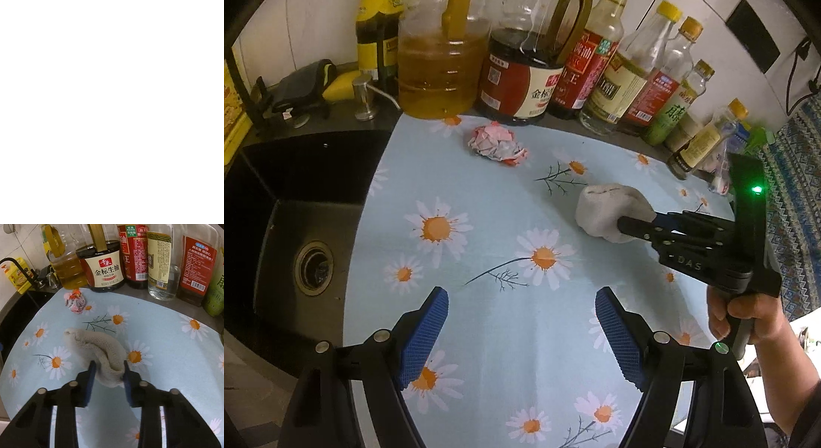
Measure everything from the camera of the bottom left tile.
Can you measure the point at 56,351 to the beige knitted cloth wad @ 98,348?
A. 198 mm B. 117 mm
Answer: B
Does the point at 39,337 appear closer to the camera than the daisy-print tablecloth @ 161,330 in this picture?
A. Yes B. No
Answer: B
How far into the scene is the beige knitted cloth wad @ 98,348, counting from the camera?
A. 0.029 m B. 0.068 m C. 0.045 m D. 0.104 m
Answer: D
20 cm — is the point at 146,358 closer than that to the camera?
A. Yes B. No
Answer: A
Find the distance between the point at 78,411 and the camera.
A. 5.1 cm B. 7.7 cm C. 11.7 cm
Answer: C
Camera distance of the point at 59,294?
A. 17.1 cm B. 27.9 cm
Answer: B
